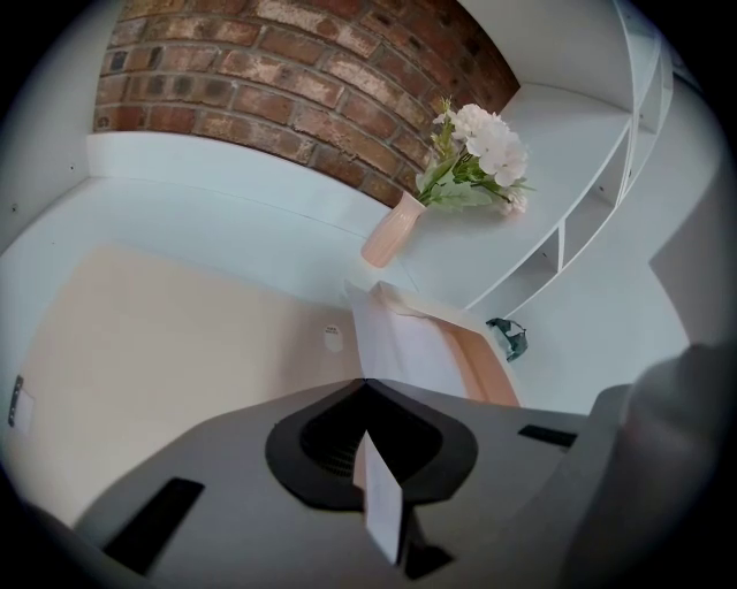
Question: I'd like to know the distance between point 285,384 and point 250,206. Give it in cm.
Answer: about 27 cm

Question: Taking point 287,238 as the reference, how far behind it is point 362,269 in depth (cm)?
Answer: about 5 cm

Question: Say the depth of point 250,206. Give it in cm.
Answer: about 23 cm

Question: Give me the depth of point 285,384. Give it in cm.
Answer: about 11 cm

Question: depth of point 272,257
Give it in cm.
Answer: about 19 cm

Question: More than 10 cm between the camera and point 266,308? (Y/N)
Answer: Y

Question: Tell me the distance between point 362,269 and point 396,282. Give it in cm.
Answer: about 7 cm

